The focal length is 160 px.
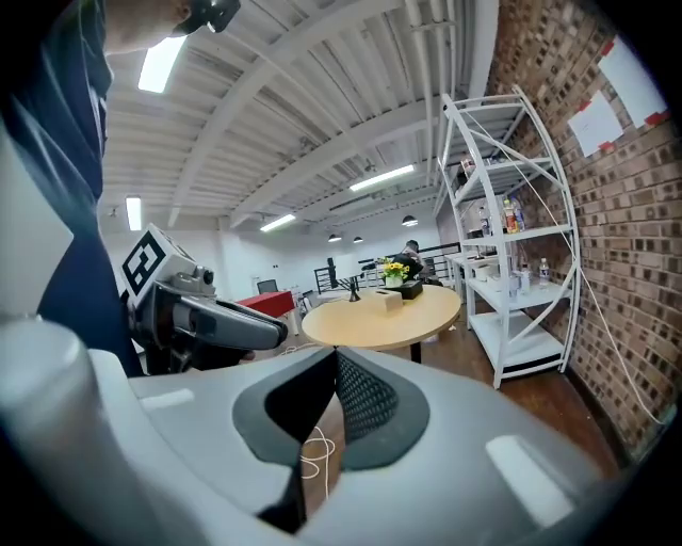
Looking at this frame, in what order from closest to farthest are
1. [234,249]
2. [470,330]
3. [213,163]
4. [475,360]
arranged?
1. [475,360]
2. [470,330]
3. [213,163]
4. [234,249]

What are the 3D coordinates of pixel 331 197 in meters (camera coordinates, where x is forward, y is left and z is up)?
(4.088, 0.207, 1.947)

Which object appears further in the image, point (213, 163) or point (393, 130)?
point (213, 163)

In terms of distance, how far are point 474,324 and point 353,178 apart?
348.8 centimetres

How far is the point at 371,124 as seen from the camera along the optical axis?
5.552 feet

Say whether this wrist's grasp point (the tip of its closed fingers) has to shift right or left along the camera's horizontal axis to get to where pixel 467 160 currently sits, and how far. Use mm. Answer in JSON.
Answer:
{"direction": "right", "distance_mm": 1022}

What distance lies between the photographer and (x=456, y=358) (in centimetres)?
113.2

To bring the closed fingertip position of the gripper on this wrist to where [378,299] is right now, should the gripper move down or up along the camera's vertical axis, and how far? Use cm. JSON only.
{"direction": "down", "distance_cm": 10.9}

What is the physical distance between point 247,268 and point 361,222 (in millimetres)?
3749

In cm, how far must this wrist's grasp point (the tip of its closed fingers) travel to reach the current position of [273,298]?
210.1

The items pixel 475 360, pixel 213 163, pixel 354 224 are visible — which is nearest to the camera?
pixel 475 360

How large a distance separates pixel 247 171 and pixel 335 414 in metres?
3.513

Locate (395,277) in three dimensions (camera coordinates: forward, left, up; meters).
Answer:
(1.061, -0.383, -0.050)

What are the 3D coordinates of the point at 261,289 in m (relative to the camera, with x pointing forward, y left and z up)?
(3.497, 1.806, -0.441)

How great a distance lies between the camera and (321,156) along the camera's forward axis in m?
2.149

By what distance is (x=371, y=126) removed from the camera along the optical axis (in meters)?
1.699

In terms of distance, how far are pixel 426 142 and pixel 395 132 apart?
1155mm

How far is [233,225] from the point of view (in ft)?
12.357

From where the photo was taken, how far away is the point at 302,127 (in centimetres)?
171.5

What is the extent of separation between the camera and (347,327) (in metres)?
0.733

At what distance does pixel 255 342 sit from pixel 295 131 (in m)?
2.678

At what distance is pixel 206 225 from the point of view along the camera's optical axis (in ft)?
11.205

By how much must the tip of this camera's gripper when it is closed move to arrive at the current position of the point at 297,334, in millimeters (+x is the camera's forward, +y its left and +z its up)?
(2159, 616, -899)

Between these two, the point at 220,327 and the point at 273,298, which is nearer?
the point at 220,327

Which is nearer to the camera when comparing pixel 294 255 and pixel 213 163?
pixel 213 163

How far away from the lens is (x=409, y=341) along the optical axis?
1.687ft

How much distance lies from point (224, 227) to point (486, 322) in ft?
18.081
